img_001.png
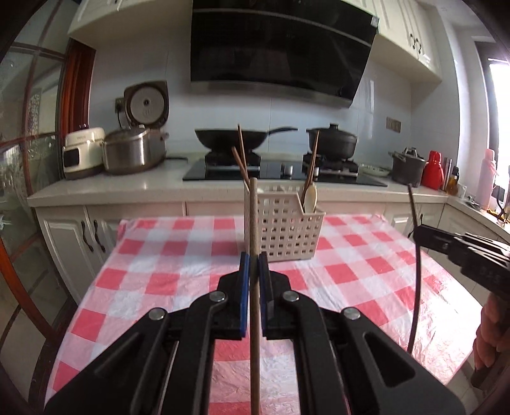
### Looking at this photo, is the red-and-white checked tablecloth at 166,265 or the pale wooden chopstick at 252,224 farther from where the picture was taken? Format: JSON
{"answer": "red-and-white checked tablecloth"}

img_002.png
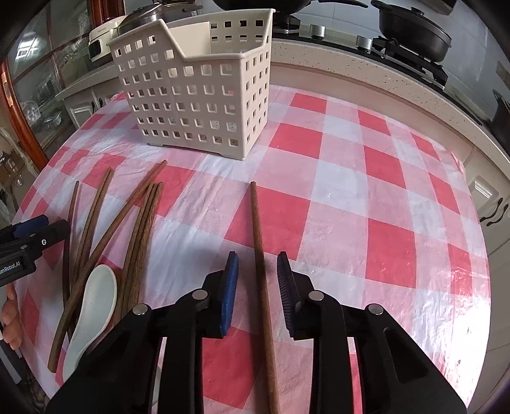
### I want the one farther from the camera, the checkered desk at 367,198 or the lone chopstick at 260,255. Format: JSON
{"answer": "checkered desk"}

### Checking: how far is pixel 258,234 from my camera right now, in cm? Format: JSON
{"answer_cm": 14.7}

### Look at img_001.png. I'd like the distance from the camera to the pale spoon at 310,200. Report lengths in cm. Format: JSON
{"answer_cm": 39.2}

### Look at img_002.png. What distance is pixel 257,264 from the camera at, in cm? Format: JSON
{"answer_cm": 13.4}

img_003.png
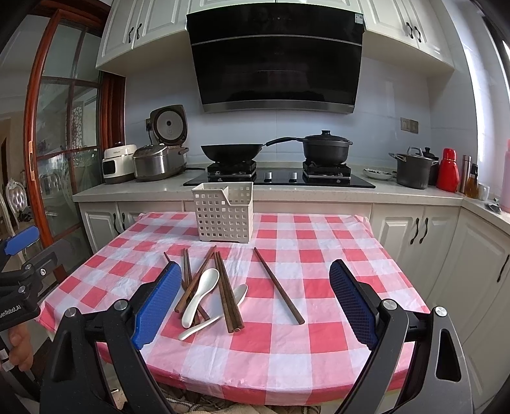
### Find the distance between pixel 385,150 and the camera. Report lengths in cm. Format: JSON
{"answer_cm": 112.6}

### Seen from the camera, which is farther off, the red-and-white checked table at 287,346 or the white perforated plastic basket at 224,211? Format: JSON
{"answer": "white perforated plastic basket"}

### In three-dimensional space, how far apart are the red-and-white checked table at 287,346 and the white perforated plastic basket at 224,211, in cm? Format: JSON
{"answer_cm": 34.9}

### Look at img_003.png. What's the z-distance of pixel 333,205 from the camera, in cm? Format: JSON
{"answer_cm": 69.0}

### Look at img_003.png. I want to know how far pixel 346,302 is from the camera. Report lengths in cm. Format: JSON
{"answer_cm": 8.5}

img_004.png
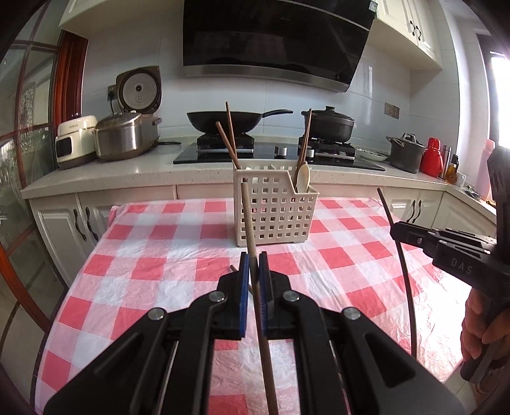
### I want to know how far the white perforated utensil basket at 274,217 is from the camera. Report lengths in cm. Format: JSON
{"answer_cm": 34.4}

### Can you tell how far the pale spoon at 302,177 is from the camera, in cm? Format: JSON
{"answer_cm": 37.3}

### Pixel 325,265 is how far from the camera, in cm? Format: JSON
{"answer_cm": 32.3}

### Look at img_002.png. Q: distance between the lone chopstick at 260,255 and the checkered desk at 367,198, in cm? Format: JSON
{"answer_cm": 11.7}

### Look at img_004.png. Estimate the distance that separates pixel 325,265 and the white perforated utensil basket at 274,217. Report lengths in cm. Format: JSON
{"answer_cm": 12.4}

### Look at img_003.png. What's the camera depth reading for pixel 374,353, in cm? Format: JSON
{"answer_cm": 4.4}

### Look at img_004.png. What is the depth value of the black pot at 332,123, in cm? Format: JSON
{"answer_cm": 70.2}

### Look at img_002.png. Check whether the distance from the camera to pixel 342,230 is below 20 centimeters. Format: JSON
{"answer": true}

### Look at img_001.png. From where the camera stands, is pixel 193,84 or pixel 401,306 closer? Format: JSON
{"answer": "pixel 401,306"}

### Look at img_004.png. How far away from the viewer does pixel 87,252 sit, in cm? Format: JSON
{"answer_cm": 56.1}

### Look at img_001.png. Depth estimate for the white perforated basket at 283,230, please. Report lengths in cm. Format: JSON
{"answer_cm": 35.5}

